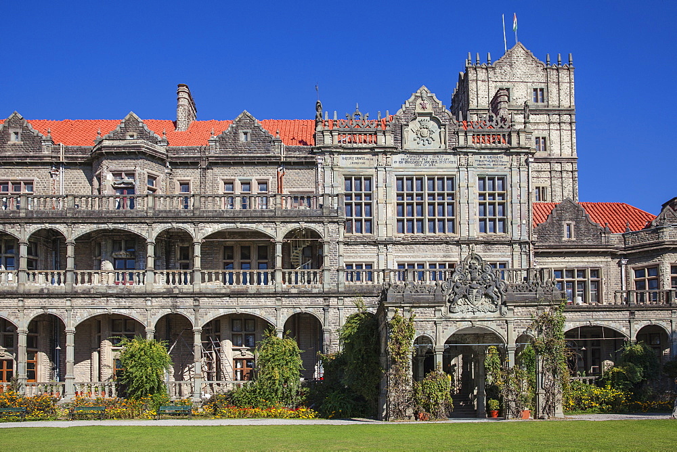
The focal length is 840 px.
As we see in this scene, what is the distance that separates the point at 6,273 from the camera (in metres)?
33.7

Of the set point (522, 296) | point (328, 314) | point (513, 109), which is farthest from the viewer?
point (513, 109)

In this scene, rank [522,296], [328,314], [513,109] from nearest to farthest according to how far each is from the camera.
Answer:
[522,296]
[328,314]
[513,109]

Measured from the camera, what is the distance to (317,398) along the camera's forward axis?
98.6 ft

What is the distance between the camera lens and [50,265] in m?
35.7

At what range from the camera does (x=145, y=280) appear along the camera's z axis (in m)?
33.5

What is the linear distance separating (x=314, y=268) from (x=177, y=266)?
5795mm

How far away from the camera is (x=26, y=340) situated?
34094 mm

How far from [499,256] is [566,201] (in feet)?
14.2

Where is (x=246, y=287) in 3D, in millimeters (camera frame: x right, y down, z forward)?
(-3619, 2417, 33156)

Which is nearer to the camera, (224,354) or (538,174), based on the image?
(224,354)

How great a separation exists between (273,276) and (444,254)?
7.42 meters

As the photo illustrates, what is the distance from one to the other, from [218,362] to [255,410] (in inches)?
228

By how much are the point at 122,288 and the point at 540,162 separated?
88.2ft

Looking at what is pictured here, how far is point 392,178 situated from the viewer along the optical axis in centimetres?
3622

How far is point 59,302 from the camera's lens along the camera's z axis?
3291 centimetres

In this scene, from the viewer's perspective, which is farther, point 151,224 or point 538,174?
point 538,174

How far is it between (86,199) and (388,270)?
12938 mm

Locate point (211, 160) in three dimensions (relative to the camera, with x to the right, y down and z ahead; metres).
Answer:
(-5.45, -2.81, 36.09)

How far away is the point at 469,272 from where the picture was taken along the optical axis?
87.5ft

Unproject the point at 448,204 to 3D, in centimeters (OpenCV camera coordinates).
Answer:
(476, -95, 3634)

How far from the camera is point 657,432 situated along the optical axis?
22297mm
